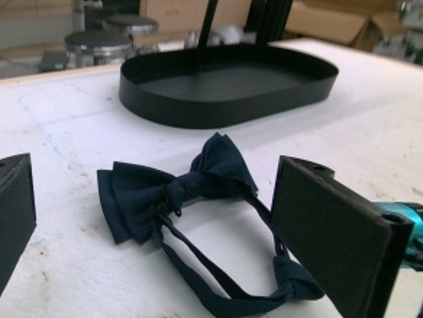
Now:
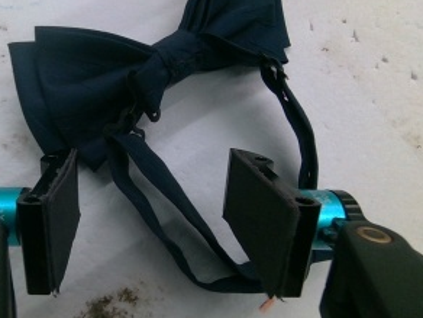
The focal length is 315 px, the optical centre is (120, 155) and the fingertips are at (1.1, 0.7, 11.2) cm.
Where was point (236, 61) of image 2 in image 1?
[225, 190]
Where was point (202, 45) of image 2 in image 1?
[203, 178]
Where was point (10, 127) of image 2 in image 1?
[87, 220]
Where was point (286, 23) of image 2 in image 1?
[254, 180]
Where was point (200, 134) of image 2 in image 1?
[208, 231]
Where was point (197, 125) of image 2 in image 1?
[206, 226]
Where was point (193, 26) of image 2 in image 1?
[197, 169]
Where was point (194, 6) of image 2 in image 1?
[196, 162]
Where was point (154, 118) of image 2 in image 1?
[178, 214]
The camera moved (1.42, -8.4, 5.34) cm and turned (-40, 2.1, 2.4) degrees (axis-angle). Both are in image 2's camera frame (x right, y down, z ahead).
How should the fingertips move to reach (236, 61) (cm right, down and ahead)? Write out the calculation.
Same point in image 1: (225, 190)
Lens distortion: small
Corrected for the turn = (225, 190) rotated by (40, -2.1, -2.4) degrees = (228, -59)
Shift in y = -59 − 61 = -120 px
Pixels from centre = -59 − 155 = -214 px
Depth = (focal length × move down − pixels from centre × move ahead) / shift = (315 × (-8.4) − (-214) × 5.34) / (-120) = (-2646 − (-1142.76)) / (-120) = -1503.24 / (-120) = 12.5 cm
Right of the camera = (x − centre x) × depth / focal length = (236 − 120) × 12.5 / 315 = 4.6 cm
Down from the camera = (y − centre y) × depth / focal length = (61 − 155) × 12.5 / 315 = -3.7 cm
From the fingertips = (right, down, depth) − fingertips = (4.6, -3.7, 12.5) − (1.1, 0.7, 11.2) = (3.5, -4.4, 1.3) cm
Is that point where the fingertips would close? no
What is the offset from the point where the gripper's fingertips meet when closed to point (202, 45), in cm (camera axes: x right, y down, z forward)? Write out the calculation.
Same point in image 1: (203, 178)
Lens distortion: small
Corrected for the turn = (203, 178) rotated by (40, -2.1, -2.4) degrees = (204, -76)
Shift in y = -76 − 45 = -121 px
Pixels from centre = -76 − 155 = -231 px
Depth = (focal length × move down − pixels from centre × move ahead) / shift = (315 × (-8.4) − (-231) × 5.34) / (-121) = (-2646 − (-1233.54)) / (-121) = -1412.46 / (-121) = 11.7 cm
Right of the camera = (x − centre x) × depth / focal length = (202 − 120) × 11.7 / 315 = 3.0 cm
Down from the camera = (y − centre y) × depth / focal length = (45 − 155) × 11.7 / 315 = -4.1 cm
From the fingertips = (right, down, depth) − fingertips = (3.0, -4.1, 11.7) − (1.1, 0.7, 11.2) = (1.9, -4.8, 0.5) cm
Is that point where the fingertips would close? no
